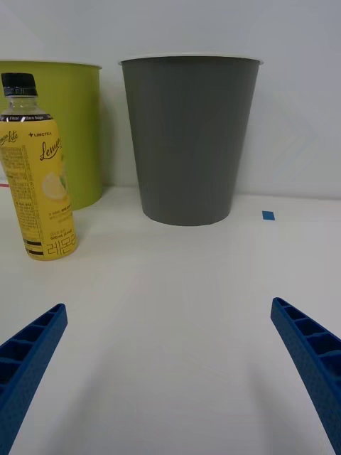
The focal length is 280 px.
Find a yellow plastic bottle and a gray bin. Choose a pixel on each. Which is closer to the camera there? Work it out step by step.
Yellow plastic bottle: pixel (38, 175), depth ≈ 29.8 cm
Gray bin: pixel (187, 135), depth ≈ 37.6 cm
Comparison: 29.8 < 37.6
Answer: yellow plastic bottle
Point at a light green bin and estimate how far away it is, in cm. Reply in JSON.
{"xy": [73, 128], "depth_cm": 43.8}
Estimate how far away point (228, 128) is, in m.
0.383
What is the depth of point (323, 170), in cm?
54.0
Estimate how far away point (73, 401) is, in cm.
19.3
